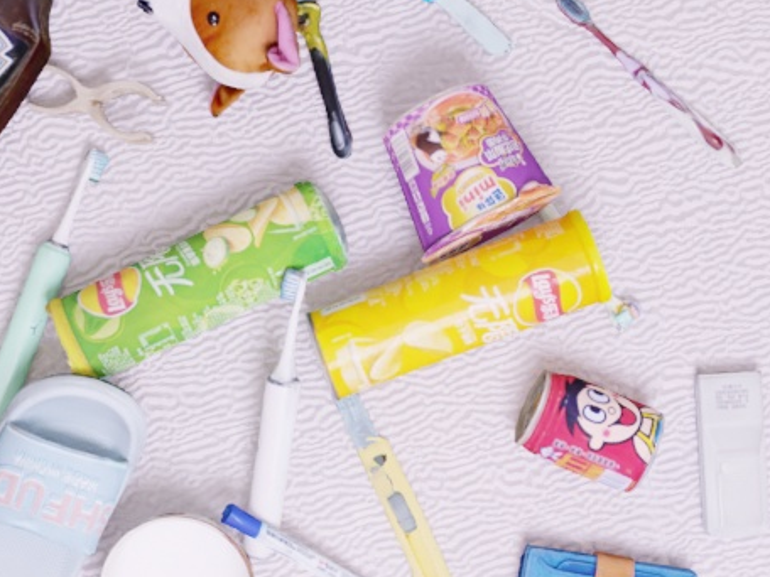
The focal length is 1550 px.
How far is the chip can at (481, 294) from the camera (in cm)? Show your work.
Edge pixels: (320, 356), (601, 253)
Actual span across the line of sight ~ 21.6 cm
Apparent span = sqrt((601 - 320)**2 + (356 - 253)**2) = 299 px
Distance = focal length * actual span / apparent span = 1550 * 21.6 / 299 = 112.0 cm
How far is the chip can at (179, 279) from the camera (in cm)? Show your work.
Edge pixels: (62, 348), (336, 218)
Actual span across the line of sight ~ 22.1 cm
Apparent span = sqrt((336 - 62)**2 + (348 - 218)**2) = 303 px
Distance = focal length * actual span / apparent span = 1550 * 22.1 / 303 = 113.1 cm
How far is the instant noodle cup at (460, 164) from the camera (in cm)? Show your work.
Edge pixels: (422, 258), (559, 189)
Actual span across the line of sight ~ 11.0 cm
Apparent span = sqrt((559 - 422)**2 + (258 - 189)**2) = 153 px
Distance = focal length * actual span / apparent span = 1550 * 11.0 / 153 = 111.4 cm
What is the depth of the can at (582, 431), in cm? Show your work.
Edge pixels: (531, 405), (652, 457)
Actual span across the line of sight ~ 9.8 cm
Apparent span = sqrt((652 - 531)**2 + (457 - 405)**2) = 132 px
Distance = focal length * actual span / apparent span = 1550 * 9.8 / 132 = 115.1 cm
